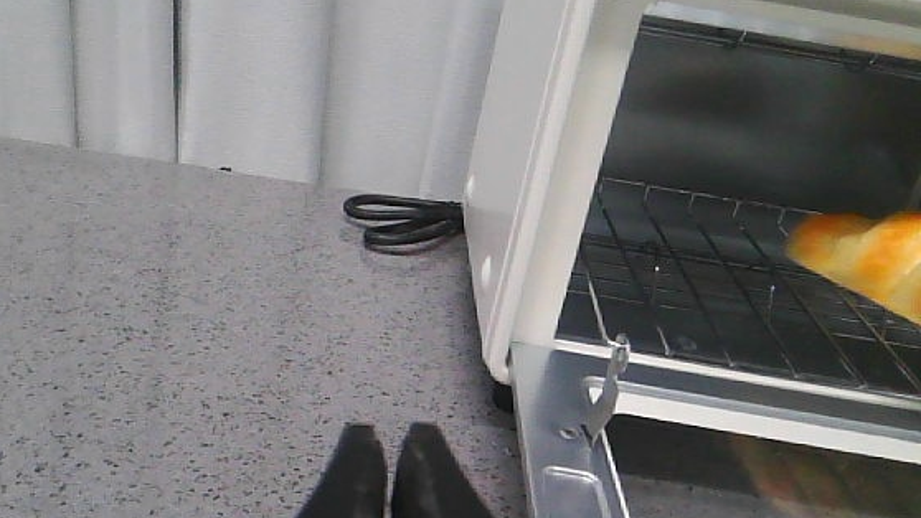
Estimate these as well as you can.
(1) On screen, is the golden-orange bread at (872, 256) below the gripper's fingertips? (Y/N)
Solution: N.
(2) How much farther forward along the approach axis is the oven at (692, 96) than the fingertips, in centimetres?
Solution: 39.3 cm.
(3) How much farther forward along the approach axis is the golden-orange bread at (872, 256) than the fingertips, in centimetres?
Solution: 21.6 cm.
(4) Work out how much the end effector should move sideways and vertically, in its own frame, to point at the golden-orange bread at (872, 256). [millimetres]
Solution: Right: 201 mm / down: 48 mm.
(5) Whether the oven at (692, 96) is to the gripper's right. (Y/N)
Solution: Y.
